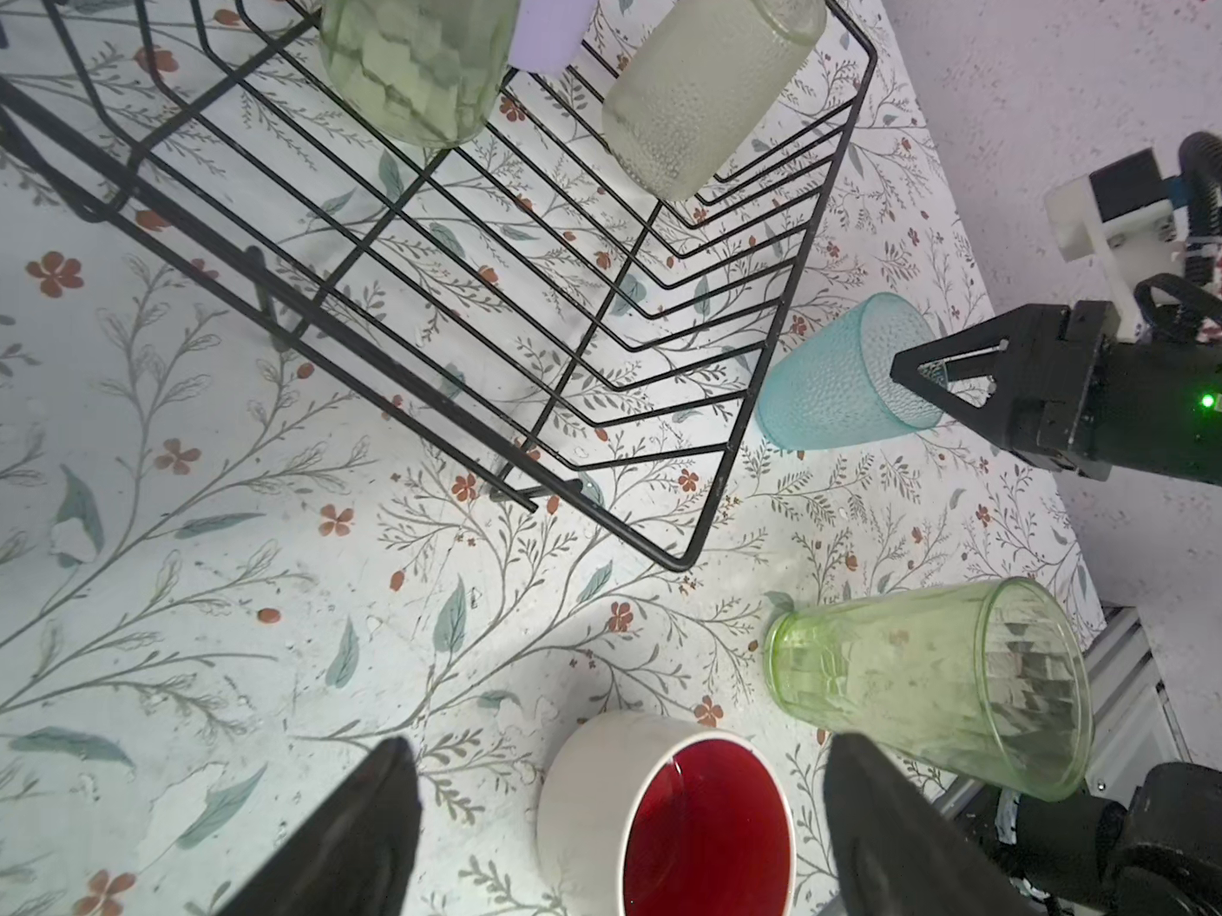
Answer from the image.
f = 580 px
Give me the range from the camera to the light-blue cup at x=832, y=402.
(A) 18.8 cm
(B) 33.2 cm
B
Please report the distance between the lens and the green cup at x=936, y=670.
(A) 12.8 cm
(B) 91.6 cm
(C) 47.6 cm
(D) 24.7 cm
D
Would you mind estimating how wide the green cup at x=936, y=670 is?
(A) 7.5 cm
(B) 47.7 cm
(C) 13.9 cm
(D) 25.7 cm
A
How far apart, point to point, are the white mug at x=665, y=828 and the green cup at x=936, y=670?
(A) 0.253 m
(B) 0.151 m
B
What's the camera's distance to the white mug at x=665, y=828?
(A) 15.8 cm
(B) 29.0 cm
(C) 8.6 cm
B
